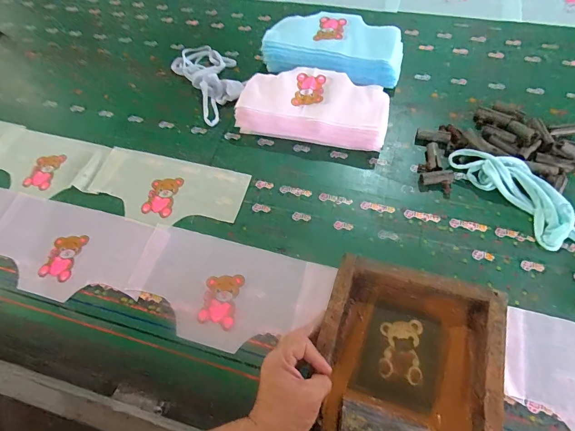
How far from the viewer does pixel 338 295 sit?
0.488 metres

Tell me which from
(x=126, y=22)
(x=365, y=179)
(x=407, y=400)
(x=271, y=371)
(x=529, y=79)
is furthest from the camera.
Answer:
(x=126, y=22)

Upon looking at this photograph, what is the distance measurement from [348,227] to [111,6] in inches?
38.88

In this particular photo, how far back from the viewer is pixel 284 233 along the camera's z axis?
1.959 ft

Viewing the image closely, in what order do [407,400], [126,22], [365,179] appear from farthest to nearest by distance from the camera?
[126,22] > [365,179] > [407,400]

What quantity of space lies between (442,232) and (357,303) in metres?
0.197

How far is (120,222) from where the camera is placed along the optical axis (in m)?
0.625

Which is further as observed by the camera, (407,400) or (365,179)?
(365,179)

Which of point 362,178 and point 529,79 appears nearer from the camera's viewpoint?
point 362,178

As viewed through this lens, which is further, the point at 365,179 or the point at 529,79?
the point at 529,79

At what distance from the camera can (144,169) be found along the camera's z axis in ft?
2.182

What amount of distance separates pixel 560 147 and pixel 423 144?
0.756 ft

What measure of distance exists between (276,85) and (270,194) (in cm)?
23.5

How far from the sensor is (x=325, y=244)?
57.8cm

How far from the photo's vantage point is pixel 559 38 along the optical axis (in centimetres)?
79.3

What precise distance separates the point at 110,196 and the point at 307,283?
43.6 cm

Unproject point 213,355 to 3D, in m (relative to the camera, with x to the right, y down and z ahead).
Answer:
(-0.111, 0.211, 0.501)

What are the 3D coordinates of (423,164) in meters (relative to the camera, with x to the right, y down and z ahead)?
(0.259, -0.099, 0.635)

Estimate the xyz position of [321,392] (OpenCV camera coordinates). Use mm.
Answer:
(41, 212, 398)

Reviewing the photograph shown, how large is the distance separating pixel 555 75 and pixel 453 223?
47.1 centimetres

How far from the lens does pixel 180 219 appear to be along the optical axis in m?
0.620

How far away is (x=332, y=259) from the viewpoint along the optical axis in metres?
0.568

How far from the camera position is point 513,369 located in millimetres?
465
